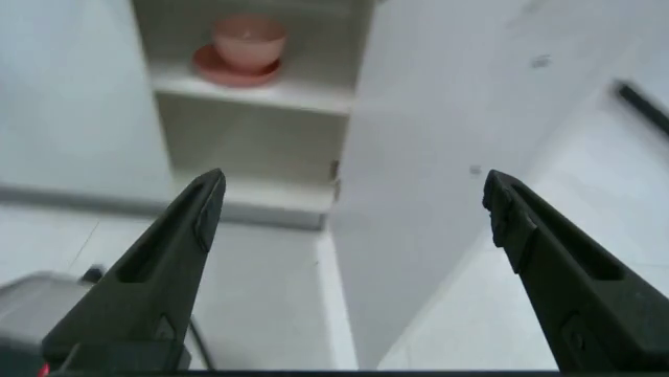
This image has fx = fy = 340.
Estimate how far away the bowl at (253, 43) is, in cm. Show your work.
Physical span ≈ 12.2 cm
Edges: (213, 39), (283, 47)
Span in the image = √((283 - 213)² + (47 - 39)²) = 70 px
Depth = focal length × physical span / span in the image = 340 × 12.2 / 70 = 59.3 cm
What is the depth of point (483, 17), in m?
0.289
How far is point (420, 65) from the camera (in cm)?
39.4
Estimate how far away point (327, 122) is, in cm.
97.1
